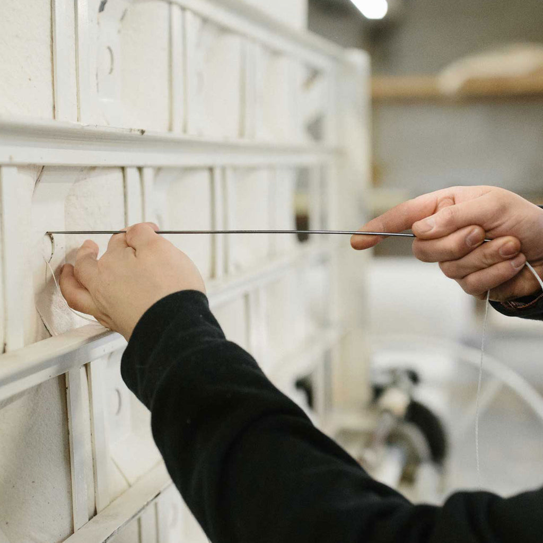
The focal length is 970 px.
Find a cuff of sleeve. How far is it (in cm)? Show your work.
Location: (166, 336)
Opposite edges: (127, 385), (205, 296)
Span in pixels = √((205 − 127)² + (385 − 296)²) = 118 px
Actual span ≈ 8.1 cm
Depth = focal length × actual span / span in pixels = 970 × 8.1 / 118 = 66.6 cm
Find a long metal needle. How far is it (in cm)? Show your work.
Location: (342, 233)
Opposite edges: (49, 233), (489, 240)
Span in pixels = √((489 − 49)² + (240 − 233)²) = 440 px
Actual span ≈ 34.8 cm
Depth = focal length × actual span / span in pixels = 970 × 34.8 / 440 = 76.7 cm
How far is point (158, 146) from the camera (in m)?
0.877
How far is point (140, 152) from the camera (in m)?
0.849
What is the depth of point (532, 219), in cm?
79.0
